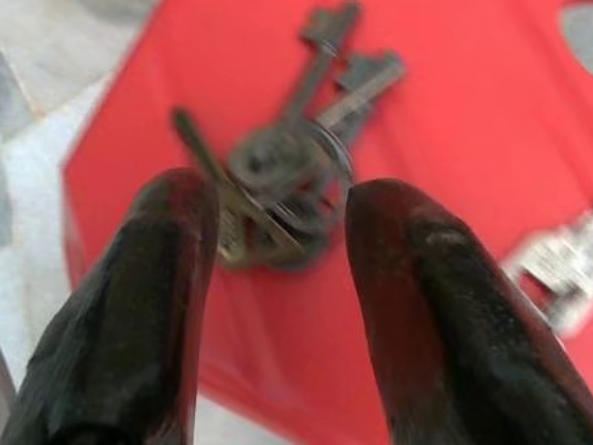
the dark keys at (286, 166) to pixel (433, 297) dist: 8.1 cm
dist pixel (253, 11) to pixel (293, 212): 6.4 cm
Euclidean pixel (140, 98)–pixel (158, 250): 10.1 cm
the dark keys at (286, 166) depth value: 14.1 cm
